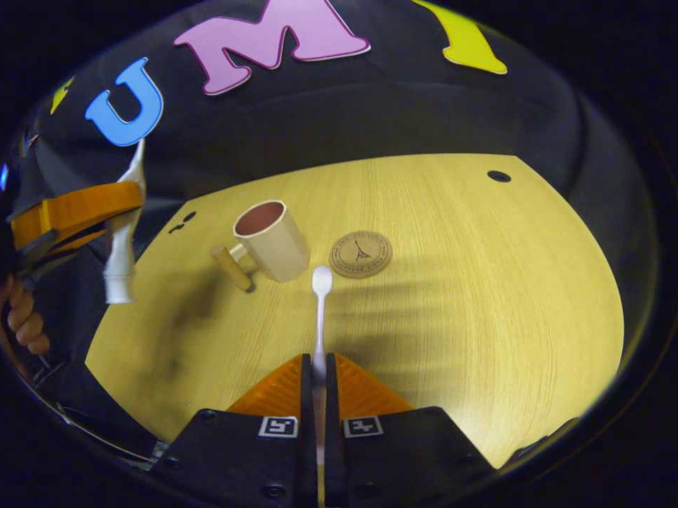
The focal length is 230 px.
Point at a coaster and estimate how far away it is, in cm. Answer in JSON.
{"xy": [359, 254], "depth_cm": 31.1}
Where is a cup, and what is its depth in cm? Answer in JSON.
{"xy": [271, 239], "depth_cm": 26.5}
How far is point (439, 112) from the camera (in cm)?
32.3
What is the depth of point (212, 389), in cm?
22.8
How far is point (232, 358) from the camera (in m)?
0.257
